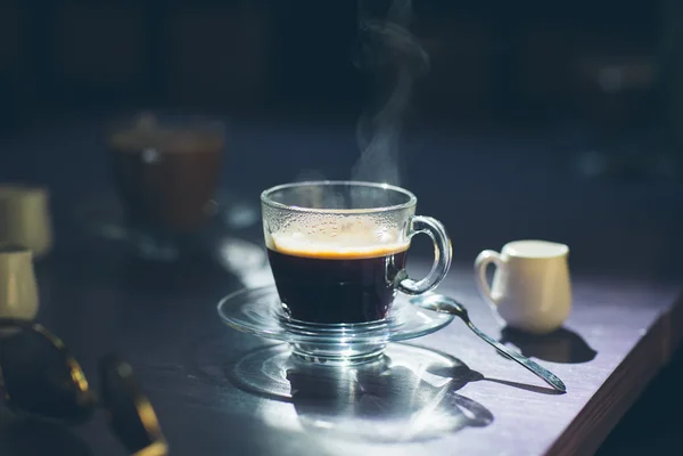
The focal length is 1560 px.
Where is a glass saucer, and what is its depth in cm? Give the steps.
Pixel: (327, 338)
Opposite edges: (220, 315), (450, 322)
Size in the image = √((450 - 220)² + (322 - 315)²) = 230 px
Physical size ≈ 13.5 cm
Depth = focal length × physical size / size in the image = 1560 × 13.5 / 230 = 91.6 cm
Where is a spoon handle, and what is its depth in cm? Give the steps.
Pixel: (521, 359)
Opposite edges: (465, 322), (566, 389)
Size in the image = √((566 - 465)² + (389 - 322)²) = 121 px
Physical size ≈ 6.8 cm
Depth = focal length × physical size / size in the image = 1560 × 6.8 / 121 = 87.7 cm
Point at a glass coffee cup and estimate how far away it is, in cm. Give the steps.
Pixel: (345, 250)
Opposite edges: (265, 243), (450, 257)
Size in the image = √((450 - 265)² + (257 - 243)²) = 186 px
Physical size ≈ 10.9 cm
Depth = focal length × physical size / size in the image = 1560 × 10.9 / 186 = 91.4 cm
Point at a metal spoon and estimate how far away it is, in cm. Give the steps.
Pixel: (502, 349)
Opposite edges: (424, 294), (566, 389)
Size in the image = √((566 - 424)² + (389 - 294)²) = 171 px
Physical size ≈ 10.3 cm
Depth = focal length × physical size / size in the image = 1560 × 10.3 / 171 = 94.0 cm
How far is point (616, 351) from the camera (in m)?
0.932
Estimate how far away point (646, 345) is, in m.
0.967
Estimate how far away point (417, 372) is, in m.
0.893
